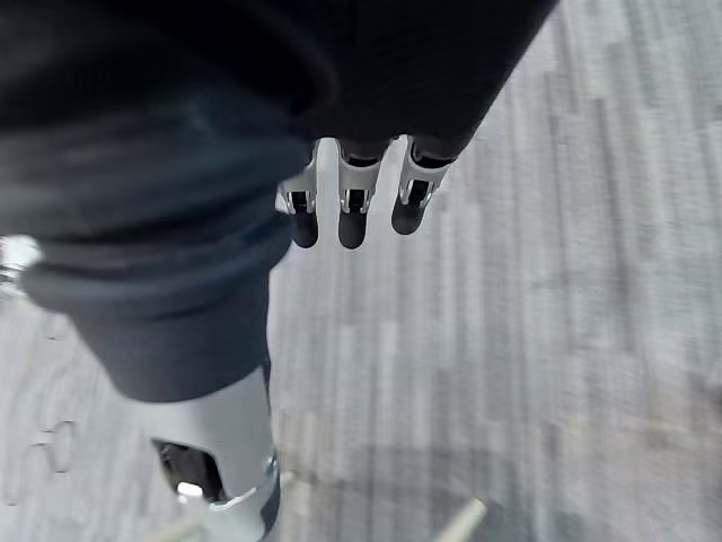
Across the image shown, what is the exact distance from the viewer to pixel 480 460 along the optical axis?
53.7 centimetres

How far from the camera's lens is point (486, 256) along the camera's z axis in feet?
2.01

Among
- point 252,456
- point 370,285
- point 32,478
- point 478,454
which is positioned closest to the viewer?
point 252,456

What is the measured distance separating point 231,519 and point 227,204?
6.9cm

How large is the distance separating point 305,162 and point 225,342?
3.7 centimetres

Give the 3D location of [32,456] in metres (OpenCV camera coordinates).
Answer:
(-1.321, 0.720, 1.386)

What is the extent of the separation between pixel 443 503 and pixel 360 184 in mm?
589

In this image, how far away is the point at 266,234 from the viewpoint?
63mm

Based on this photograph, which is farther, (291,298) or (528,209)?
(291,298)

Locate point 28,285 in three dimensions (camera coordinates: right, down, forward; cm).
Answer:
(-4.7, 0.0, 4.9)

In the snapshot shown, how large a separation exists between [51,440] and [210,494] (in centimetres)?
179.7

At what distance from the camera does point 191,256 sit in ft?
0.18

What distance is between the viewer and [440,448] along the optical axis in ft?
1.89

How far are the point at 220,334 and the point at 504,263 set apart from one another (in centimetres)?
60.6

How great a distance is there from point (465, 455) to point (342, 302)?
388 mm

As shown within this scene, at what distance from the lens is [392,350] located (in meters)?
0.68

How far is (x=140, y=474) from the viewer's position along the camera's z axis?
97.8 centimetres

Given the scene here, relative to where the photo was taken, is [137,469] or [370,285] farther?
[137,469]

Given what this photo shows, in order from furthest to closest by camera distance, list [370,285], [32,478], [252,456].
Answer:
1. [32,478]
2. [370,285]
3. [252,456]

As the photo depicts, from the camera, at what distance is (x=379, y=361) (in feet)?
2.25

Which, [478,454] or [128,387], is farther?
[478,454]

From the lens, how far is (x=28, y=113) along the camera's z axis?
0.03m

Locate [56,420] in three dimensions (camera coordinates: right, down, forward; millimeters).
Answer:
(-1171, 548, 1345)
